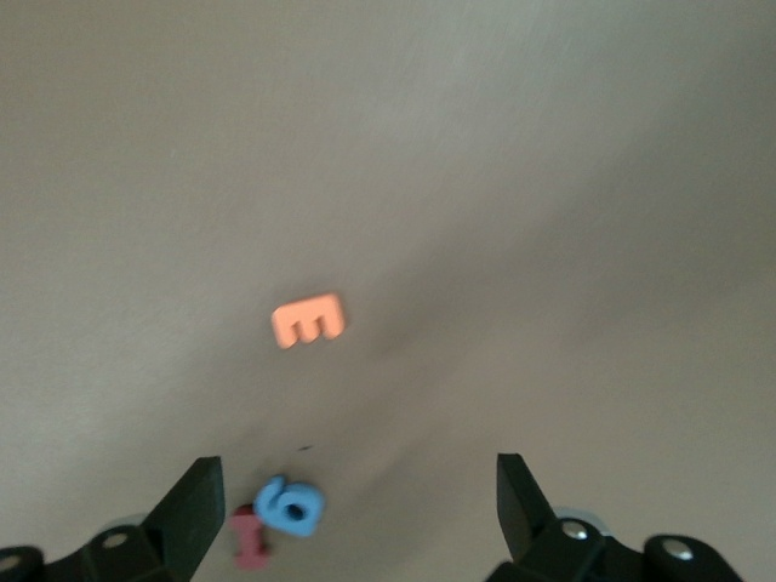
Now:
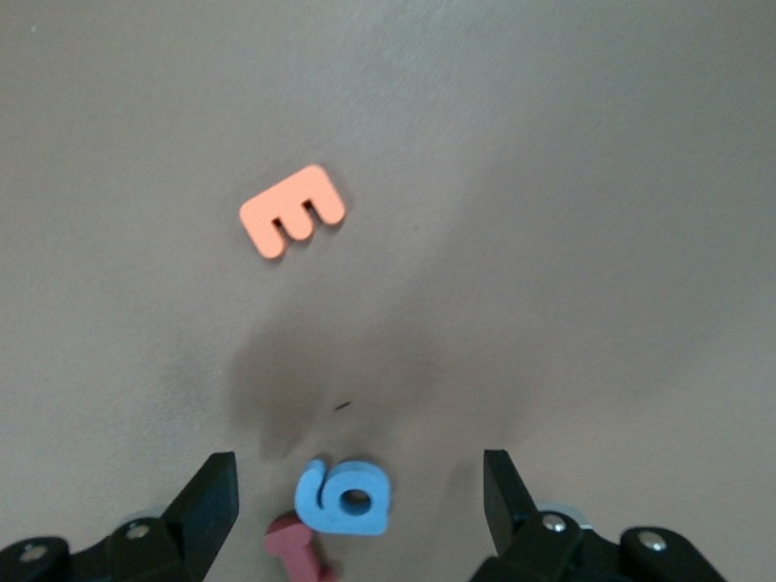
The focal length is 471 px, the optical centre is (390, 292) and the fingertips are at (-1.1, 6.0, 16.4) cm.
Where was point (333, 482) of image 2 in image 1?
[283, 496]
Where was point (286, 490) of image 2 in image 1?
[251, 490]
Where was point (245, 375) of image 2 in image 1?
[239, 420]
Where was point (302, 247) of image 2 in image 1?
[306, 346]
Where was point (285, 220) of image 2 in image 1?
[301, 326]
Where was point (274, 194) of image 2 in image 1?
[299, 308]
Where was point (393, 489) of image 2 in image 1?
[325, 507]
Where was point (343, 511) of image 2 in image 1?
[285, 516]
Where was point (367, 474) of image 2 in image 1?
[310, 496]
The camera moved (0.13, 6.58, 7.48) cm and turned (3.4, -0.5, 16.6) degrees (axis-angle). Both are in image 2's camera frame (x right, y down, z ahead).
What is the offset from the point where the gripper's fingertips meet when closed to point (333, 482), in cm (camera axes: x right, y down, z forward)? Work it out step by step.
In image 1: (283, 496)
Lens distortion: small
With the camera's turn undone = (283, 496) rotated by (-3.4, 0.5, -16.6) degrees = (353, 552)
Shift in y = 552 − 482 = 70 px
Pixels from centre = 552 − 292 = 260 px
Depth = (focal length × move down − pixels from centre × move ahead) / shift = (471 × 6.58 − 260 × 7.48) / 70 = (3099.18 − 1944.8) / 70 = 1154.38 / 70 = 16.5 cm
Right of the camera = (x − centre x) × depth / focal length = (333 − 390) × 16.5 / 471 = -2.0 cm
Down from the camera = (y − centre y) × depth / focal length = (482 − 292) × 16.5 / 471 = 6.7 cm
From the fingertips = (right, down, depth) − fingertips = (-2.0, 6.7, 16.5) − (-1.1, 6.0, 16.4) = (-0.9, 0.7, 0.1) cm
If I closed now, would that point be between the fingertips? yes
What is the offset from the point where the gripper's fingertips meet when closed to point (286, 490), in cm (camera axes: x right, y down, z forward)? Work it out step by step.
In image 1: (251, 490)
Lens distortion: small
With the camera's turn undone = (251, 490) rotated by (-3.4, 0.5, -16.6) degrees = (319, 555)
Shift in y = 555 − 490 = 65 px
Pixels from centre = 555 − 292 = 263 px
Depth = (focal length × move down − pixels from centre × move ahead) / shift = (471 × 6.58 − 263 × 7.48) / 65 = (3099.18 − 1967.24) / 65 = 1131.94 / 65 = 17.4 cm
Right of the camera = (x − centre x) × depth / focal length = (286 − 390) × 17.4 / 471 = -3.8 cm
Down from the camera = (y − centre y) × depth / focal length = (490 − 292) × 17.4 / 471 = 7.3 cm
From the fingertips = (right, down, depth) − fingertips = (-3.8, 7.3, 17.4) − (-1.1, 6.0, 16.4) = (-2.7, 1.3, 1.0) cm
If I closed now, would that point be between the fingertips? maybe
